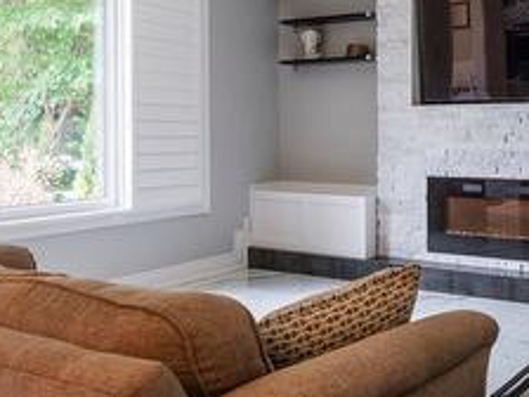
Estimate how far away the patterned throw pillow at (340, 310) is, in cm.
143.8
